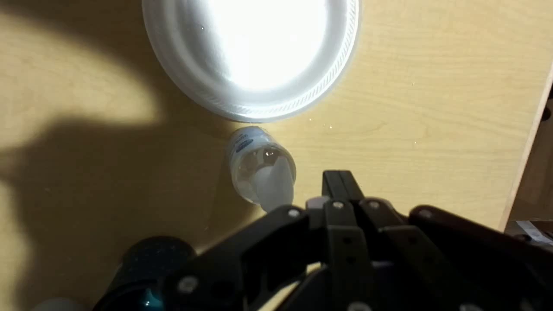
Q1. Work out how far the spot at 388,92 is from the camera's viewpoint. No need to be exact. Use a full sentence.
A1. Relative to the camera, the spot at 388,92 sits at a depth of 394mm.

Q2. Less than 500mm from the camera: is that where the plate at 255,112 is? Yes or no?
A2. yes

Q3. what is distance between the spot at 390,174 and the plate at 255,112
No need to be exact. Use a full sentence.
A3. Taking depth into account, the spot at 390,174 and the plate at 255,112 are 208mm apart.

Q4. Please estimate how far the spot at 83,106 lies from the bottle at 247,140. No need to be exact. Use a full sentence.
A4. The straight-line distance between the spot at 83,106 and the bottle at 247,140 is 172mm.

